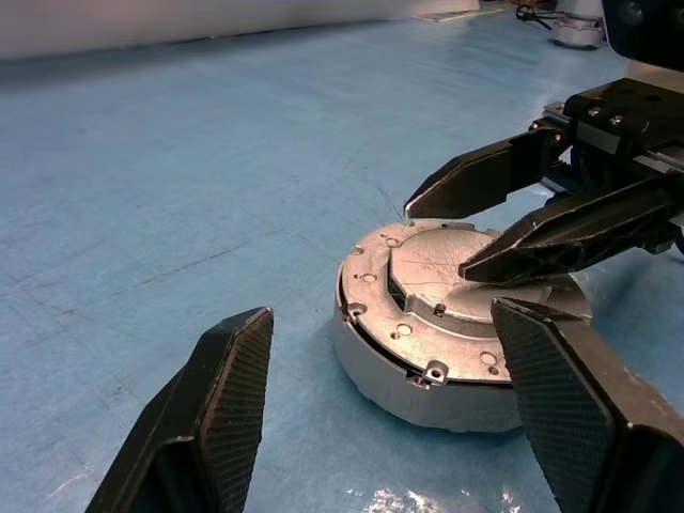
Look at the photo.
is point (49, 341) nearer to camera compared to point (250, 407)
True or false? Answer: False
Which lies at a shorter distance from the camera: the motor housing at (395, 386) or point (207, 352)? Answer: Point (207, 352)
Is the distance from the camera to point (104, 182) smaller than the distance from the camera to point (354, 338)? True or false? Answer: False
Looking at this photo, is point (540, 333) or point (44, 444) farther from where the picture was taken? Answer: Point (44, 444)
Give me the direct distance from point (207, 352) to the motor housing at (395, 386). Report lengths in mm. No need to be exact. Answer: 75 millimetres
If you measured straight from point (540, 333) to point (44, 444) with a ruler, what would you get? Report lengths in mm. No need to be exact. Answer: 159 millimetres
